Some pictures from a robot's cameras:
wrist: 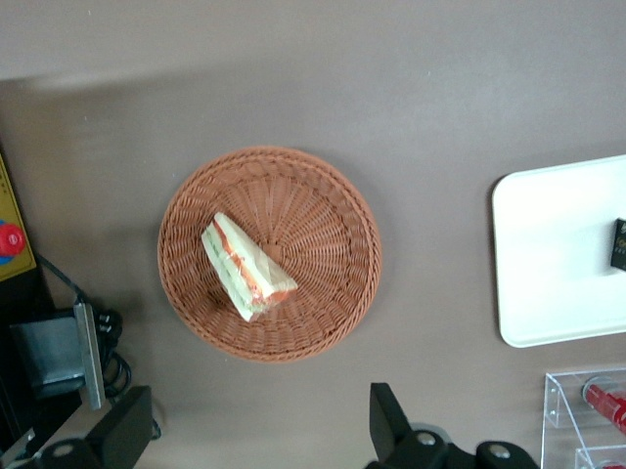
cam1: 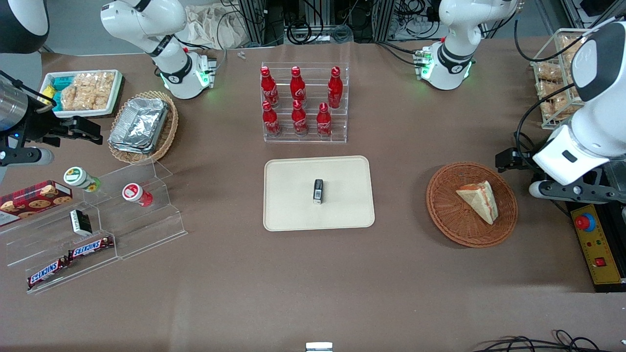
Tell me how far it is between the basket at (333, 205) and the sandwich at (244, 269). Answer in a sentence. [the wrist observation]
From the basket at (333, 205) to the sandwich at (244, 269) it is 15.0 cm.

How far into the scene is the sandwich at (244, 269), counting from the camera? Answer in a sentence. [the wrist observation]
The range from the camera to the sandwich at (244, 269) is 45.4 cm.

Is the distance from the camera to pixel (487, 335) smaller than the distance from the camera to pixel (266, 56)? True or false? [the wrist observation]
False

